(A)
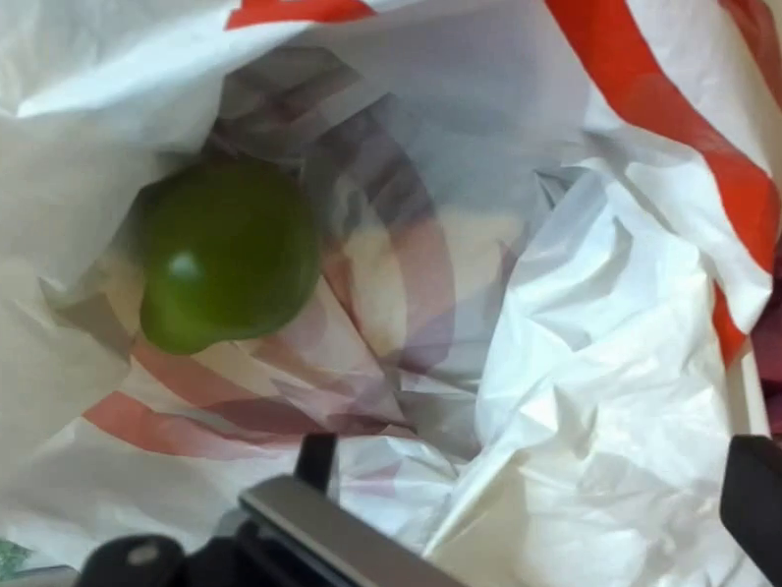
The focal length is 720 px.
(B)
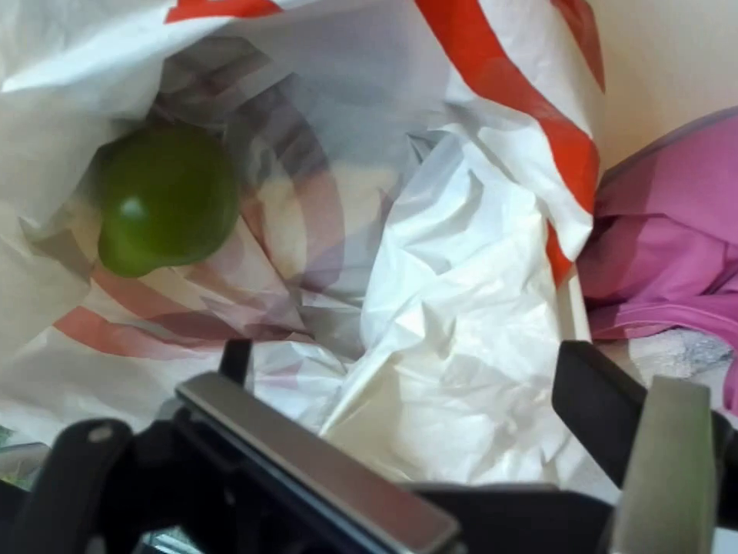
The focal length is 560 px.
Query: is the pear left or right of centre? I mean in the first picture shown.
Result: Left.
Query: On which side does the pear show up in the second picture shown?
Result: Left.
